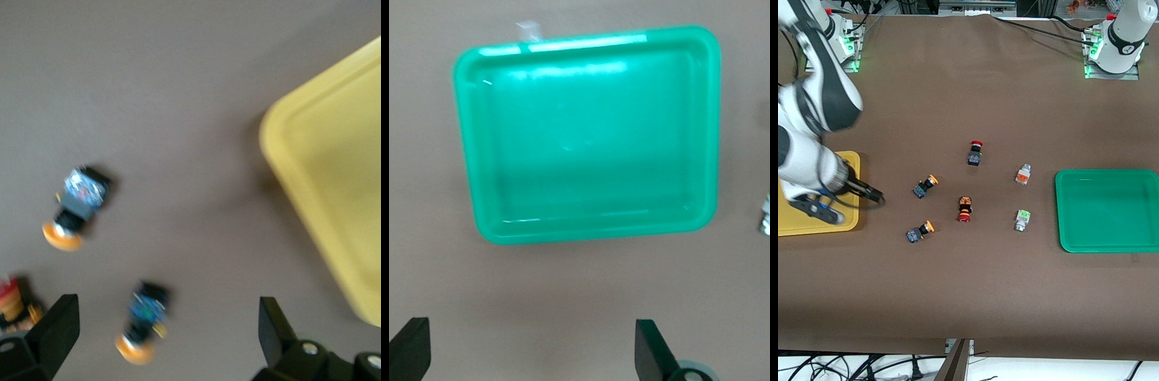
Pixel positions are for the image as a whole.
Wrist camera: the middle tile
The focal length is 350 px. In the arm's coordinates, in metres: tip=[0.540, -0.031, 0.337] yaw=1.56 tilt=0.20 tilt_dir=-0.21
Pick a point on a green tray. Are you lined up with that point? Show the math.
Green tray: at (588, 137)
Spot straight below the gripper: (558, 169)
Gap right in the image ~ 0.043 m
Gap up in the image ~ 0.044 m
Image right, in the arm's axes = (cos(yaw), sin(yaw)) = (cos(1.56), sin(1.56)) = (0.011, 1.000)
Image up, in the arm's axes = (-sin(yaw), cos(yaw)) = (-1.000, 0.011)
Move = gap right * image right + gap up * image up = 0.043 * (0.011, 1.000) + 0.044 * (-1.000, 0.011) = (-0.044, 0.043) m
Target = tip + move = (0.540, -0.031) + (-0.044, 0.043) = (0.496, 0.012) m
Length of the move = sqrt((-0.044)**2 + 0.043**2) = 0.062 m
Lined up (within 0.02 m)? 0.062 >= 0.02, so no
